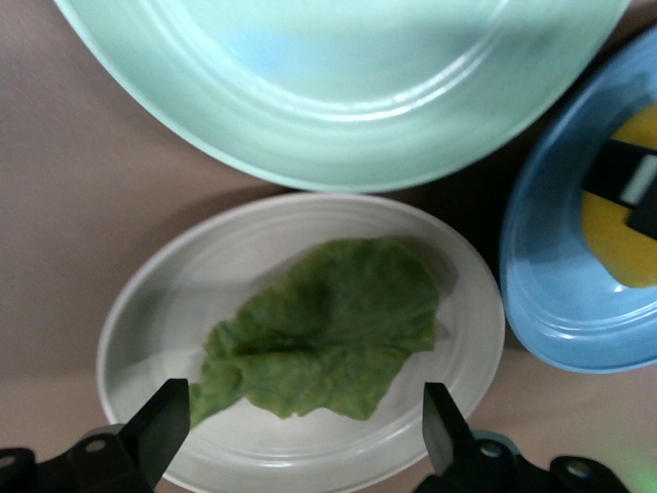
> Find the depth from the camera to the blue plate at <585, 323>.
The z-distance from the camera to the blue plate at <585, 323> is 23.9 cm.
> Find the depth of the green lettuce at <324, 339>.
The z-distance from the camera to the green lettuce at <324, 339> is 20.0 cm.
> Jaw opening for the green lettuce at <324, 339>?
The real width of the green lettuce at <324, 339> is roughly 11.7 cm.
